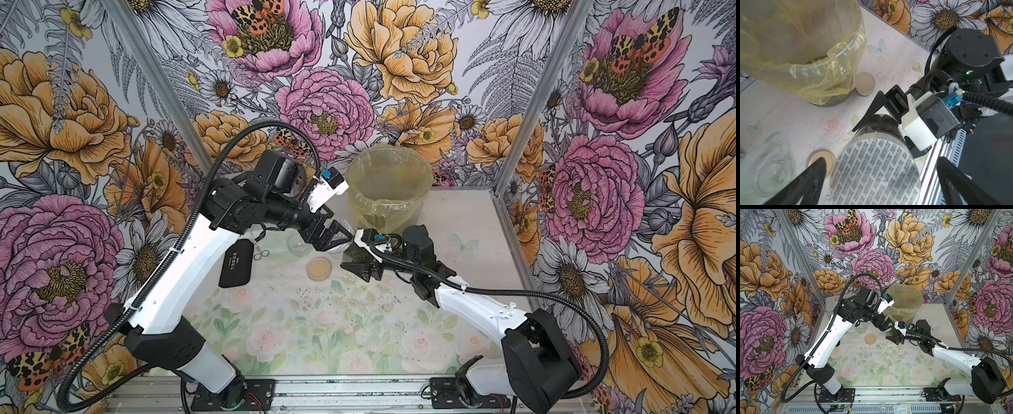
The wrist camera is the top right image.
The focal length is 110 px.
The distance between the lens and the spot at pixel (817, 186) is 0.088 meters.
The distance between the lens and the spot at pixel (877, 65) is 0.540 meters.
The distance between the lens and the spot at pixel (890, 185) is 0.100 meters.
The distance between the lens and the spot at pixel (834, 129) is 0.433 meters.
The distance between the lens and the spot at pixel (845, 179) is 0.103 meters.
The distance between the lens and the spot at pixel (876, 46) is 0.573 meters.
